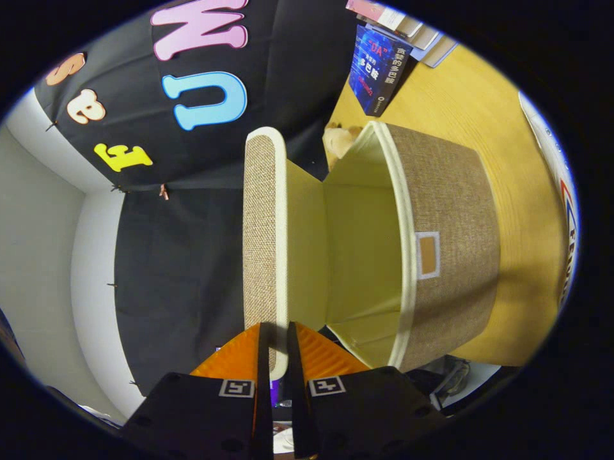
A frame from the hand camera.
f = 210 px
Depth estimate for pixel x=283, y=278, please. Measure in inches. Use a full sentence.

From the lens, pixel x=283, y=278 is about 5.4 inches away.

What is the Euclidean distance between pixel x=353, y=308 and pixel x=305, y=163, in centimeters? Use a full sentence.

The 3D distance between pixel x=353, y=308 and pixel x=305, y=163 comes to 96.3 centimeters.

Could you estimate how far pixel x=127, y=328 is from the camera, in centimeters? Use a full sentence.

From where the picture was taken, pixel x=127, y=328 is about 80.0 centimeters away.

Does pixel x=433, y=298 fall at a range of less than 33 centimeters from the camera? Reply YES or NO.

YES.

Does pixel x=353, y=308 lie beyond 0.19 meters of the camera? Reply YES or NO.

YES.

